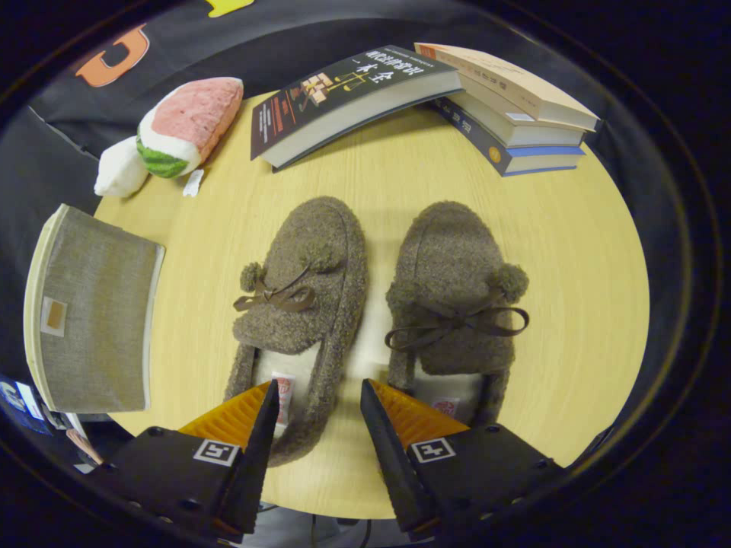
Tell me the distance between the camera and pixel (219,146). (in metres) Tell me briefly.
Roughly 0.313 m.
I'd like the distance from the camera to the open-faced book at (351,96). (in metres) Tell me briefly.
About 0.193 m from the camera.
In this picture, how far from the camera is pixel (464,348) (metres)? Tell me briefly.
Roughly 0.118 m.
